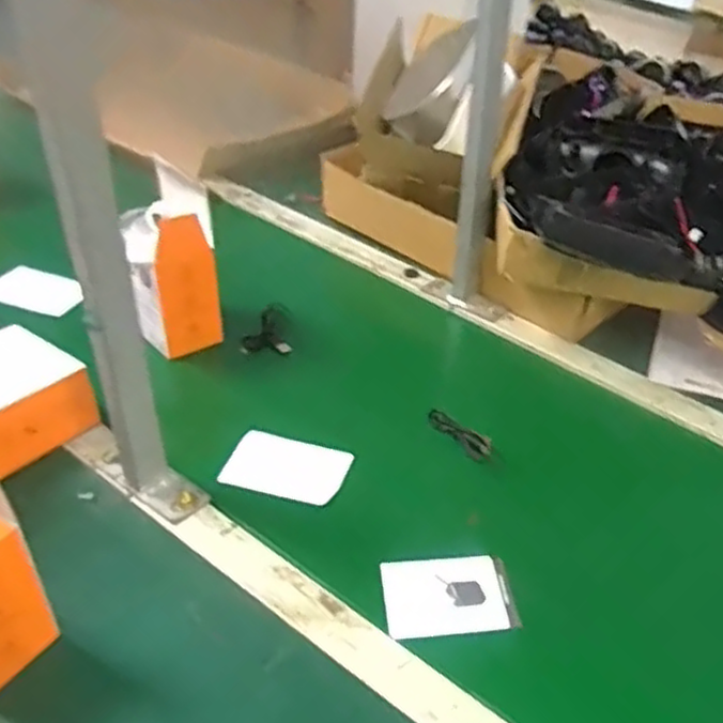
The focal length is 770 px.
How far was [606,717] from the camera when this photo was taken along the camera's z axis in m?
0.704

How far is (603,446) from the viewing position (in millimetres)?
817

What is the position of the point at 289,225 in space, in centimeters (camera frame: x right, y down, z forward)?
(-8.9, -17.5, 105.4)

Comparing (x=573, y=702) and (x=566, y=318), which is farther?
(x=566, y=318)

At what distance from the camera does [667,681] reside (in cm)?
69.3

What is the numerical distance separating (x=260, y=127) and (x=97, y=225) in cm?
67.2

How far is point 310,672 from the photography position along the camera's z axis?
0.506m

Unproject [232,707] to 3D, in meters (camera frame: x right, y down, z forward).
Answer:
(-0.082, 0.225, 0.495)

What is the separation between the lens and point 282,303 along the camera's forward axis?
85.8 centimetres

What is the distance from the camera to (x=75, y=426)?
68.7 centimetres

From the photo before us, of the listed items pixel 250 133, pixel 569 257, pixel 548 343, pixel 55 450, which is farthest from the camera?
pixel 250 133

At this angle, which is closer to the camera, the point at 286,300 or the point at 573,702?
the point at 573,702

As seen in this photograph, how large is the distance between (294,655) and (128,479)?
0.706ft

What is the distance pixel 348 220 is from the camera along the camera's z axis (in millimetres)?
1097

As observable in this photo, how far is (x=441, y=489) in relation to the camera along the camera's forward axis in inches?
32.76

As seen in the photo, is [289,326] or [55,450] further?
[289,326]

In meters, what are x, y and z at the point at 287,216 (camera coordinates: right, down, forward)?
(-0.092, -0.188, 1.066)

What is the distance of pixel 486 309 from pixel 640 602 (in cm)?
36.9

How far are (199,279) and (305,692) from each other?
0.406m

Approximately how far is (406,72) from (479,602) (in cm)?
67.5

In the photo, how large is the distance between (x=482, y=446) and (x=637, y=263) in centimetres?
24.0

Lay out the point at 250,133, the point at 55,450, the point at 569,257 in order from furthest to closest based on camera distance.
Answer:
the point at 250,133 > the point at 569,257 > the point at 55,450

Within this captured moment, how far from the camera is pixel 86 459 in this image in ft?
2.188
